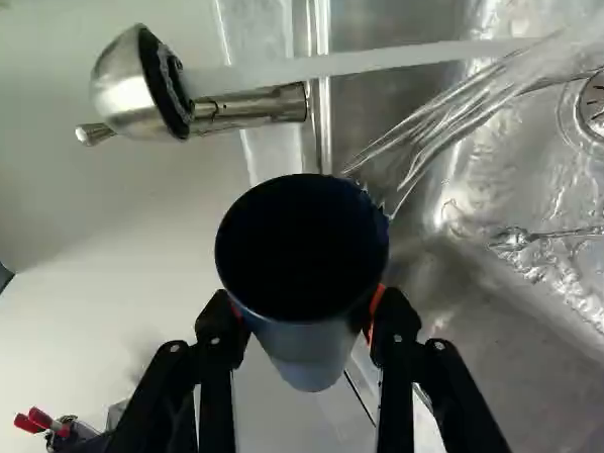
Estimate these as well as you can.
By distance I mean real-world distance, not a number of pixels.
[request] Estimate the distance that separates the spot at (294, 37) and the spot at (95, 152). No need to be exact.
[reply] My estimate is 0.33 metres.
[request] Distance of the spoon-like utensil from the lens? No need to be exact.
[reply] Looks like 0.29 metres.
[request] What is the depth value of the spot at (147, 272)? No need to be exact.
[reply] 0.49 metres from the camera.
